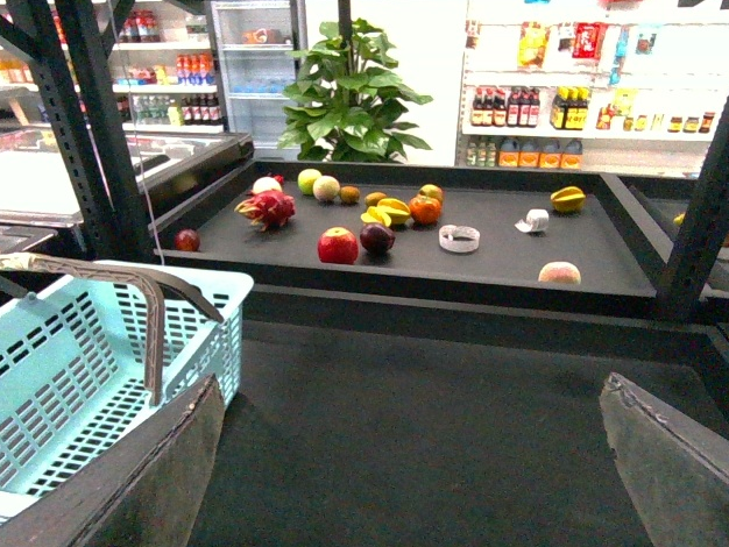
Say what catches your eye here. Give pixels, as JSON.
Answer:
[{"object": "leafy green plant", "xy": [346, 93]}, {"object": "white wall", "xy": [446, 64]}]

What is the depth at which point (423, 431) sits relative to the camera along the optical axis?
25.88 inches

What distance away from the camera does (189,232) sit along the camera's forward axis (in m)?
1.13

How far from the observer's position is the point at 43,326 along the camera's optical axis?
60.7 cm

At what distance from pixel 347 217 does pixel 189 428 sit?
1.27 m

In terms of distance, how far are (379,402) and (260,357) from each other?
232 mm

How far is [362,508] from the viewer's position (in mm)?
558

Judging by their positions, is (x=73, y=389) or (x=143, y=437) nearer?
(x=143, y=437)

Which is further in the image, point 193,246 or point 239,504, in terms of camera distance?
point 193,246

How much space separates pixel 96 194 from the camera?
2.863ft

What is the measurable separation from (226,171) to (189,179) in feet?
0.68

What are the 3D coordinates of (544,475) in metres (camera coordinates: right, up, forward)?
(0.232, -0.261, 0.591)

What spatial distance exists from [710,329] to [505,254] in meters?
0.46

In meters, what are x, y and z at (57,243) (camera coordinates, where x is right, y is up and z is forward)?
(-0.619, 0.060, 0.927)

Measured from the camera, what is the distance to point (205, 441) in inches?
3.52

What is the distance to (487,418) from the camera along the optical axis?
2.211ft

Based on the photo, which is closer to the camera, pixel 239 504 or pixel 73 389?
pixel 239 504

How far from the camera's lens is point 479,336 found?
2.688 ft
